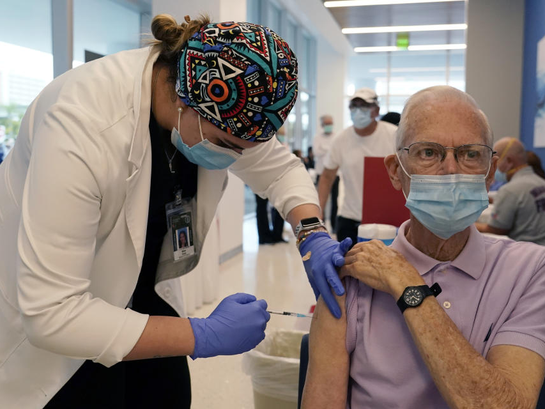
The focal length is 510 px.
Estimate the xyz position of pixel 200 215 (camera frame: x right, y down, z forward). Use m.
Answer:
(-0.21, 0.03, 1.51)

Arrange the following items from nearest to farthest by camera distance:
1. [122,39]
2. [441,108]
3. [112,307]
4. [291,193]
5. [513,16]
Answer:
1. [112,307]
2. [441,108]
3. [291,193]
4. [122,39]
5. [513,16]

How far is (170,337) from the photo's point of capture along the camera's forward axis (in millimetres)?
1033

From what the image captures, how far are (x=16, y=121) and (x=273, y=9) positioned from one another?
691 cm

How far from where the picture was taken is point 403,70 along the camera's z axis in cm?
1377

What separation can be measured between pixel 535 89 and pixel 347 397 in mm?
5340

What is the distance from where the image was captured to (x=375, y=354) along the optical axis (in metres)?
1.17

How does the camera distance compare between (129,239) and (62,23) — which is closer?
(129,239)

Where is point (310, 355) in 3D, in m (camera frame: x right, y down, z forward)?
(0.09, 0.36, 1.22)

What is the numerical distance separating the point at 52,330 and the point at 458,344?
2.59 feet

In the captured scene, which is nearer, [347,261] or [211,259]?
[347,261]

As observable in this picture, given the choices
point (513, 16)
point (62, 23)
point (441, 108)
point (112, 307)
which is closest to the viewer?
point (112, 307)

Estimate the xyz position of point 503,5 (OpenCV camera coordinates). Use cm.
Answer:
(285, -246, 630)

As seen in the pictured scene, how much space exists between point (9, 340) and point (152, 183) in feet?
1.62

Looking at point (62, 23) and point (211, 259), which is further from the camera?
point (211, 259)

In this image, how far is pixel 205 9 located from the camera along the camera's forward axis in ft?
14.1

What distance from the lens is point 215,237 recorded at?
3.85m

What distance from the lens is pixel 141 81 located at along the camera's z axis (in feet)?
3.92

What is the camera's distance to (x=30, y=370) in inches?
45.5

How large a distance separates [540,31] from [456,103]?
500cm

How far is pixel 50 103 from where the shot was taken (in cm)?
112

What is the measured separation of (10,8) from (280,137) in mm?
4068

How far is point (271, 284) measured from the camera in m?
4.59
